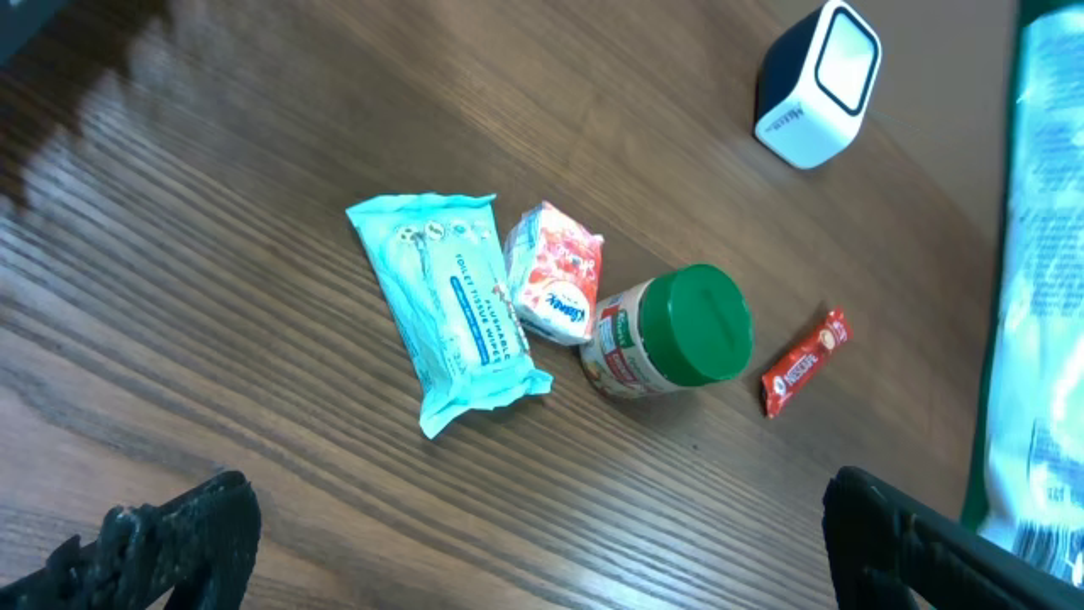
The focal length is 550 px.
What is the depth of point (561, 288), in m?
0.314
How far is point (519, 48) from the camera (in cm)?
39.2
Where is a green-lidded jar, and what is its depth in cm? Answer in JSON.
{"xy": [671, 327], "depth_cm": 28.3}
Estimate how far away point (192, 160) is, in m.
0.261
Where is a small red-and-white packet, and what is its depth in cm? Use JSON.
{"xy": [803, 361], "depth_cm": 45.2}
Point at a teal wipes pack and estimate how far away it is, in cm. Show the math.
Pixel: (427, 234)
Endpoints: (417, 196), (491, 409)
Size in pixels = √((491 − 417)² + (409 − 196)²) = 225 px
Real size ≈ 11.9 cm
Distance = focal length × real size ÷ size in pixels = 550 × 11.9 ÷ 225 = 29.1 cm
